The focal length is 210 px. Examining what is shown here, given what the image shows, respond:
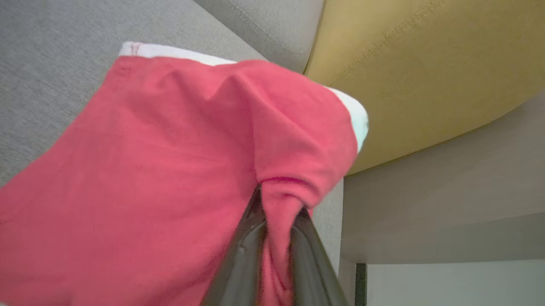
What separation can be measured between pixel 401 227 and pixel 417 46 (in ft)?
1.21

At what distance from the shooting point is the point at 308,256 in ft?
0.21

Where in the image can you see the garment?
(170,161)

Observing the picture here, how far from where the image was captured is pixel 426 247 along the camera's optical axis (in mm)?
503

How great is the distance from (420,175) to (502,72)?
0.816ft

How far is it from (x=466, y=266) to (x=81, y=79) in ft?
2.74

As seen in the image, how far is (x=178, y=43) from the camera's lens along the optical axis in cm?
23.6

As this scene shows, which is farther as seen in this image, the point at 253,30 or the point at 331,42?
the point at 331,42

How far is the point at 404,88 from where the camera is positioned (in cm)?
37.5

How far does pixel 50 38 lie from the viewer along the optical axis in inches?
6.09

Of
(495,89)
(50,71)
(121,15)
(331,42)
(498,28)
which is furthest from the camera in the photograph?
(331,42)

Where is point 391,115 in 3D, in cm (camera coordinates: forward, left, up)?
(42.4, -24.3, 11.1)

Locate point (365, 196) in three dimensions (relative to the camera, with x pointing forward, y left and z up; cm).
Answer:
(59.2, -26.1, -7.4)

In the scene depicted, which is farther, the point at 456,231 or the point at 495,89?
the point at 456,231

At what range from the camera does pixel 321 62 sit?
0.48m

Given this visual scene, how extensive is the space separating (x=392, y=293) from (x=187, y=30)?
83.4 cm

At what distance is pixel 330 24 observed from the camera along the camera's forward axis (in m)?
0.55

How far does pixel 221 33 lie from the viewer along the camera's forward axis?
288mm
